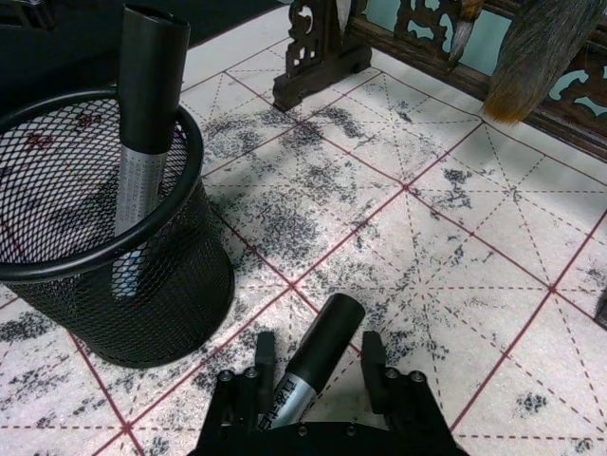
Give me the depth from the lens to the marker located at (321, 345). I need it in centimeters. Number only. 16.7
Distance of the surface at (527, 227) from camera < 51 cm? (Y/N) Y
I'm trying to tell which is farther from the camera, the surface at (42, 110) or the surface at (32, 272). surface at (42, 110)
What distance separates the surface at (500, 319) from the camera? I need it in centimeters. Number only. 18.7
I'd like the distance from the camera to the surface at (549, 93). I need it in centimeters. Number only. 19.0
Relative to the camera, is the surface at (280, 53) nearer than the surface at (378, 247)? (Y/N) N
